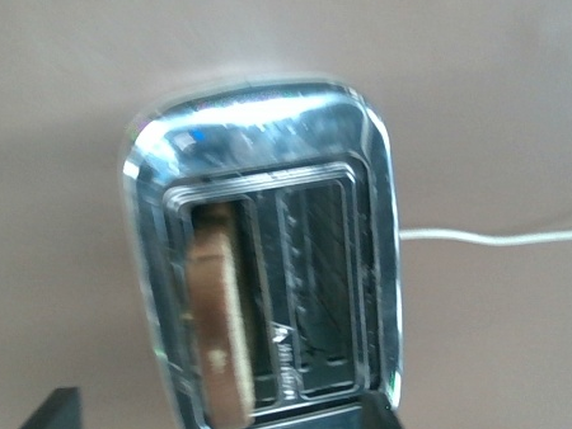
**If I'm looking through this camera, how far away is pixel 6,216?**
420 millimetres.

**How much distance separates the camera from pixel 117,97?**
414 millimetres.

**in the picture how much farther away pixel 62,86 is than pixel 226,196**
133 millimetres.

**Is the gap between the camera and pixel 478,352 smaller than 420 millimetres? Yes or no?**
No.

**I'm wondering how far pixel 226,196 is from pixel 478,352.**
411 millimetres.

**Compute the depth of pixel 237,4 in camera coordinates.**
415 millimetres.

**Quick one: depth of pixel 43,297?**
444 millimetres.

